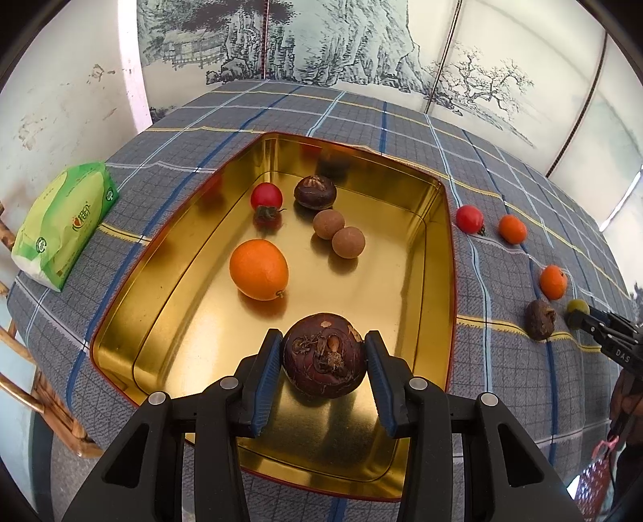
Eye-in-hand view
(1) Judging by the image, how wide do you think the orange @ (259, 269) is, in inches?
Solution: 1.4 in
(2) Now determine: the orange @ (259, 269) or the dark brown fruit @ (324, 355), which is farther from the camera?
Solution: the orange
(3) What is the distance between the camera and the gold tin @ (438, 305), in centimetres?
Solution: 14.3 cm
